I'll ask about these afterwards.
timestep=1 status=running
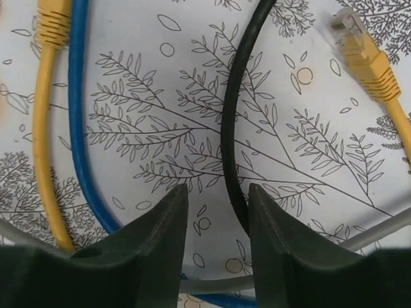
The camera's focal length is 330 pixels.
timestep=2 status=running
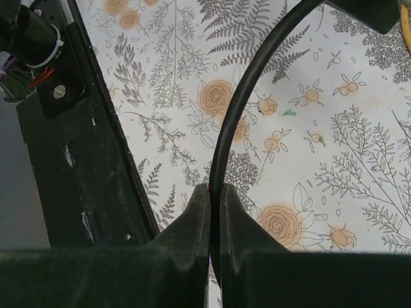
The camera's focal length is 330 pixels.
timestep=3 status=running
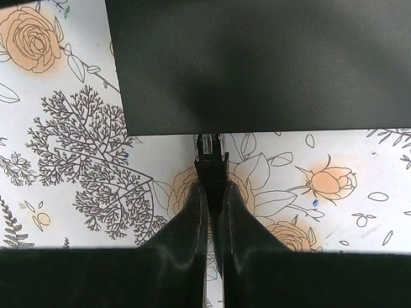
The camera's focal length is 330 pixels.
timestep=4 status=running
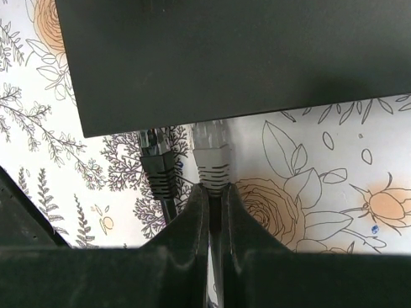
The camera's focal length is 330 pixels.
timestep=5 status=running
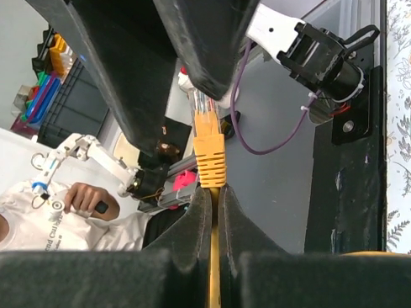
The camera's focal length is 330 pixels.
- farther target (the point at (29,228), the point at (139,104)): point at (29,228)
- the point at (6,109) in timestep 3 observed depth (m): 0.158
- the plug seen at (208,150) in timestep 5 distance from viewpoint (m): 0.139
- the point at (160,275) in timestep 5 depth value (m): 0.035
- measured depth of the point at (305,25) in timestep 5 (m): 0.458
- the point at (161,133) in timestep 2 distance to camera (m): 0.364
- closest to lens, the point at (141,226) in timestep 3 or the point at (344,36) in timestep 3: point at (344,36) in timestep 3
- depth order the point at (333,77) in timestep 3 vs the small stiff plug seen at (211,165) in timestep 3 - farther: small stiff plug seen at (211,165) in timestep 3
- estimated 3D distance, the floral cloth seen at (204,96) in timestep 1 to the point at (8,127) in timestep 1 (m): 0.091
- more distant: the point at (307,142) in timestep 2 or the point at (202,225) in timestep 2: point at (307,142) in timestep 2
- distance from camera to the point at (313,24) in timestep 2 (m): 0.328
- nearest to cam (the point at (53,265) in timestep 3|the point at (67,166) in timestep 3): point at (53,265) in timestep 3
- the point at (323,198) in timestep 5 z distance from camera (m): 0.501
